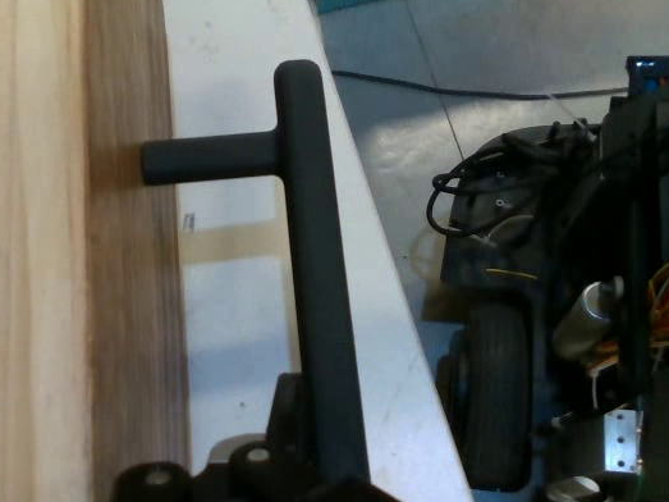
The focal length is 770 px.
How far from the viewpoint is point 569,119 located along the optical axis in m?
0.917

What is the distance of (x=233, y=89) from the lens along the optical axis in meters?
0.312

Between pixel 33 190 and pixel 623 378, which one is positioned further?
pixel 623 378

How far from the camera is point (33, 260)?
0.144m

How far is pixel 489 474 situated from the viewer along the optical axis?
0.655 meters

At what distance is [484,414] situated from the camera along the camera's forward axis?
669 mm

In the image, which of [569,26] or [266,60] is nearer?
[266,60]

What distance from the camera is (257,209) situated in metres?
0.294

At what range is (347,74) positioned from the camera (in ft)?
3.120

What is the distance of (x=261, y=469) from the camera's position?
0.408ft

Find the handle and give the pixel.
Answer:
(312, 272)

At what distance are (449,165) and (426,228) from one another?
85 mm

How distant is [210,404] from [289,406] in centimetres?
11.6

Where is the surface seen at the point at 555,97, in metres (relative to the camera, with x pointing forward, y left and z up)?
(0.928, -0.264, 0.183)

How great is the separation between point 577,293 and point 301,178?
483 millimetres

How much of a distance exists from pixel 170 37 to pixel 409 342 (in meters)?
0.160

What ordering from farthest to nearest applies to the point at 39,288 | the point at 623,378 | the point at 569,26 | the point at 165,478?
the point at 569,26
the point at 623,378
the point at 39,288
the point at 165,478

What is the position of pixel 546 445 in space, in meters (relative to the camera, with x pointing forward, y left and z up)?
(0.629, -0.172, -0.157)
